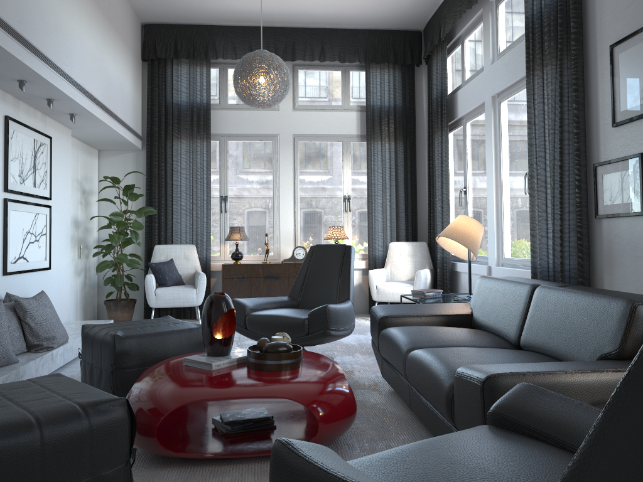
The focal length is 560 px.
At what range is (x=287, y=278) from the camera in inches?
232

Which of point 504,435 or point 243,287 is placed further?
point 243,287

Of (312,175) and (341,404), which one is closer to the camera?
(341,404)

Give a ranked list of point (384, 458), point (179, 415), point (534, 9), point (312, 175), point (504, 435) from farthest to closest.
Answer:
point (312, 175), point (534, 9), point (179, 415), point (504, 435), point (384, 458)

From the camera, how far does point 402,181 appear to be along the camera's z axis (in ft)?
21.1

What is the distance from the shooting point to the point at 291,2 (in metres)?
5.75

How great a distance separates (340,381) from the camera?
2.30 meters

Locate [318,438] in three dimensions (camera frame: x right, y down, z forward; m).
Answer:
(-0.01, 0.82, 2.08)

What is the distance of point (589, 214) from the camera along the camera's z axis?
11.1ft

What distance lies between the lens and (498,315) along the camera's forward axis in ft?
9.66

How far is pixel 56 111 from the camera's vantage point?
438cm

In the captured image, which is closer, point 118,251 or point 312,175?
point 118,251

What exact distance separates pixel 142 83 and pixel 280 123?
63.6 inches

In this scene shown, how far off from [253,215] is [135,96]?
1.80 m

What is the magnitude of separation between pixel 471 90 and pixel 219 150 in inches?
112

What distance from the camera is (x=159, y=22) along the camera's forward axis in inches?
245

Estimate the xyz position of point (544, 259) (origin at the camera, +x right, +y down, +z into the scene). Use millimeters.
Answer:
(1484, 272, 3700)

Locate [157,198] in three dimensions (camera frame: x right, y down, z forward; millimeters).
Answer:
(-1810, -229, 6157)

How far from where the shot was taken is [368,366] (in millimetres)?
3695

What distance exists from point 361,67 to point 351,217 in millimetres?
1775

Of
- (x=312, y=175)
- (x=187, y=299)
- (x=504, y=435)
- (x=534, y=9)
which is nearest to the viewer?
(x=504, y=435)

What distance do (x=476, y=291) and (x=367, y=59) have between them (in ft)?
12.6

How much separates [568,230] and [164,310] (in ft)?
14.2
